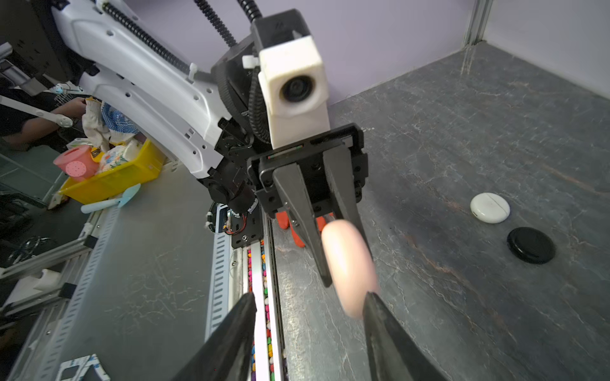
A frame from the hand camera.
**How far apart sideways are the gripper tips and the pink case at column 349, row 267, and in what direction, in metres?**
Right: 0.022 metres

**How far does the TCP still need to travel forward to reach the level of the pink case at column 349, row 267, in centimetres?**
1.7 centimetres

